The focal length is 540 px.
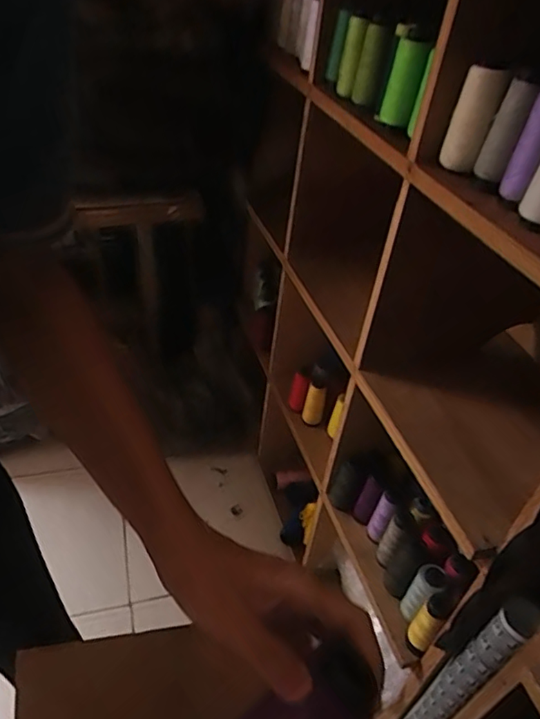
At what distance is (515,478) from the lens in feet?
2.231

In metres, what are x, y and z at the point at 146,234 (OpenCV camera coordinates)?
(-0.315, -0.318, 1.373)

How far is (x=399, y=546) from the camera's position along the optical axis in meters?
0.861

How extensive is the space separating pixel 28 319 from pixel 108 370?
6.6cm

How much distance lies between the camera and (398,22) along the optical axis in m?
0.671

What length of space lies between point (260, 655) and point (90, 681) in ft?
0.592

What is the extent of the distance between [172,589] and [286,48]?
97.3cm

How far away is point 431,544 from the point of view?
0.838m

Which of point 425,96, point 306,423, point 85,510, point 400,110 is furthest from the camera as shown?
point 85,510

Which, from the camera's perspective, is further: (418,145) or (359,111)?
(359,111)

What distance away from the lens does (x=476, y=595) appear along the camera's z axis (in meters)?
0.661

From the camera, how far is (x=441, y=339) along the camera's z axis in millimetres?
889

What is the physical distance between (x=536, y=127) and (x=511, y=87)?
57 mm

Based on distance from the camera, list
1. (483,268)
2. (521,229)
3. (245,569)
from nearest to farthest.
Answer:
(245,569), (521,229), (483,268)

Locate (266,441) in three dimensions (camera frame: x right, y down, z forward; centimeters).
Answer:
(-0.8, 21.6, 141.6)

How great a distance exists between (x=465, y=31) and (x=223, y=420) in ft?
3.734

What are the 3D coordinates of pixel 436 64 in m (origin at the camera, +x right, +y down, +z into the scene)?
(0.173, -0.307, 0.559)

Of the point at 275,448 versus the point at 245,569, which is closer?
the point at 245,569

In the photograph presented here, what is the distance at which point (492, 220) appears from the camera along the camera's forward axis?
1.694 feet

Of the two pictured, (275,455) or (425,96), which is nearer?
(425,96)

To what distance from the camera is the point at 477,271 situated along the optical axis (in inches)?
29.27

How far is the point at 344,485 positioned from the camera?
968 mm

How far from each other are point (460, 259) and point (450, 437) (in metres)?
0.250
